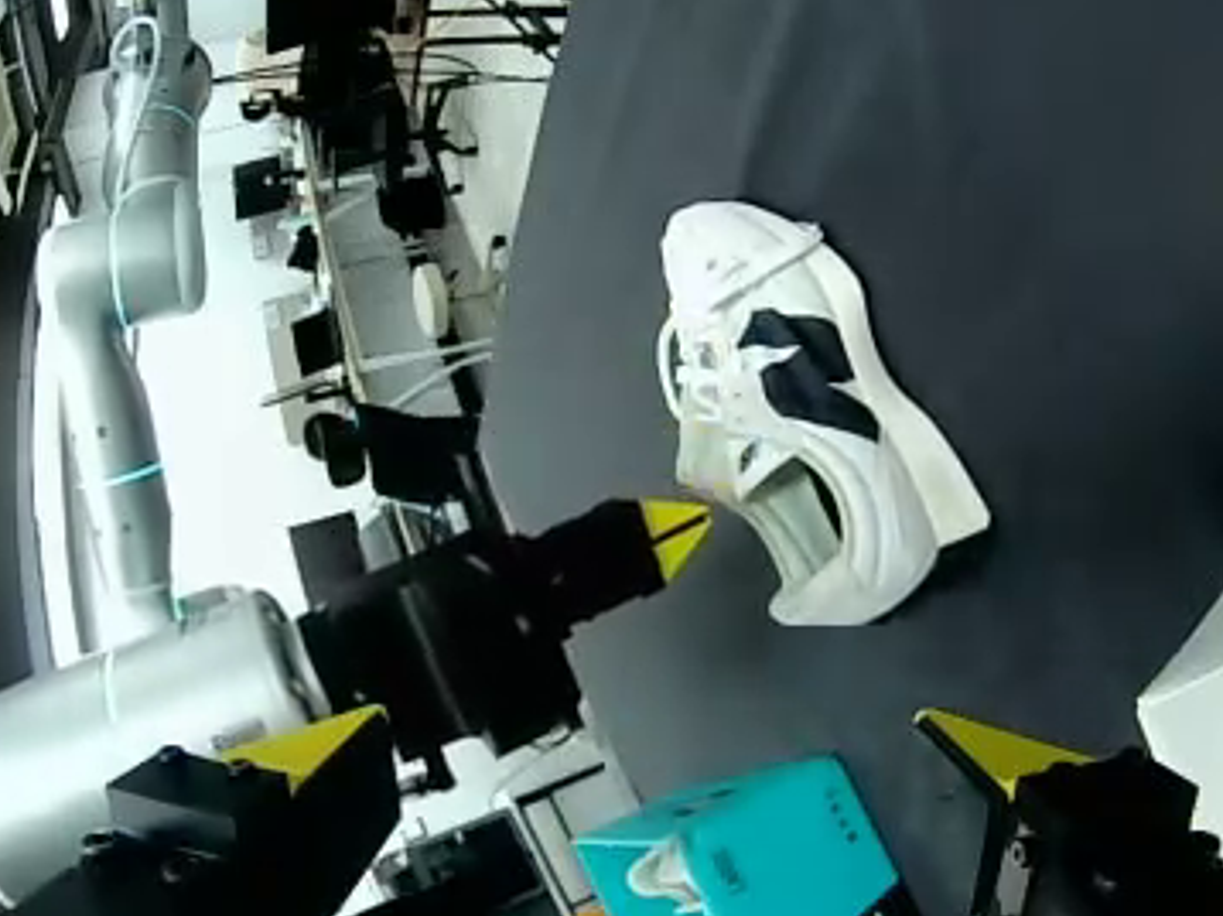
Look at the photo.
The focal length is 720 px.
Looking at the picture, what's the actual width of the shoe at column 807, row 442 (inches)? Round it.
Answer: 5 inches
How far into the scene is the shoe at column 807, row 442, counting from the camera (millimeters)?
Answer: 360 millimeters
